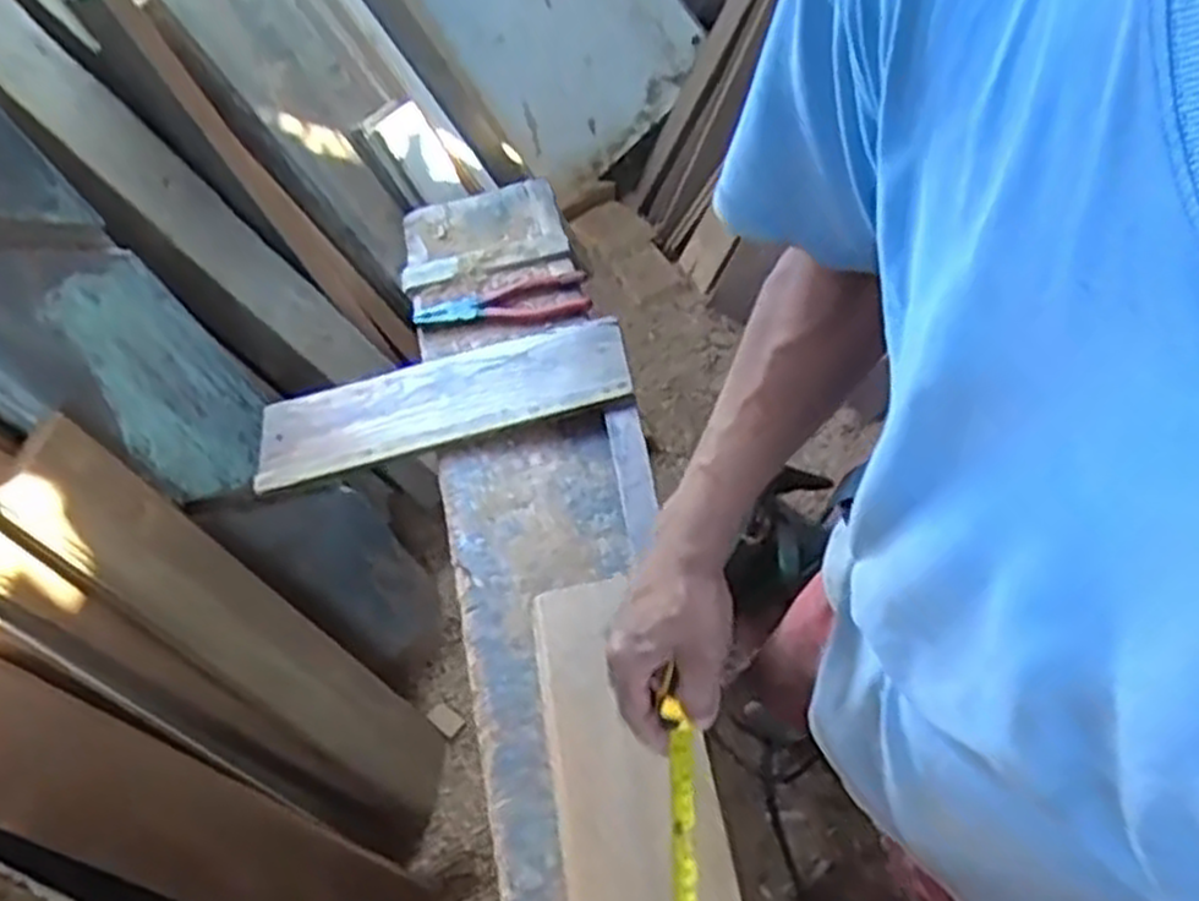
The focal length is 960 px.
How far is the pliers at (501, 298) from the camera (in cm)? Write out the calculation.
Edges: (412, 320), (589, 298)
Real size parallel to the image plane: about 19.7 cm
Size in the image = sqrt((589 - 412)^2 + (320 - 298)^2) = 178 px
Depth = focal length * real size / size in the image = 960 * 19.7 / 178 = 106.2 cm
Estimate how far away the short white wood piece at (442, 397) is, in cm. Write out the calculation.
Edges: (259, 452), (626, 355)
Real size parallel to the image plane: about 39.8 cm
Size in the image = sqrt((626 - 259)^2 + (452 - 355)^2) = 380 px
Depth = focal length * real size / size in the image = 960 * 39.8 / 380 = 100.5 cm
